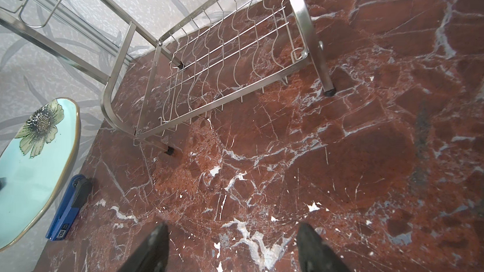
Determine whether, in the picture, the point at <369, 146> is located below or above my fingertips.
Above

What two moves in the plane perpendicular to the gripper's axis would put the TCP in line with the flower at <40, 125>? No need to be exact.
Left: 30 centimetres, down: 6 centimetres

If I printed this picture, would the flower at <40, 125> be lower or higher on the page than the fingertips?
Higher

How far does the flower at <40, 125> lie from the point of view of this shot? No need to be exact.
About 31 centimetres

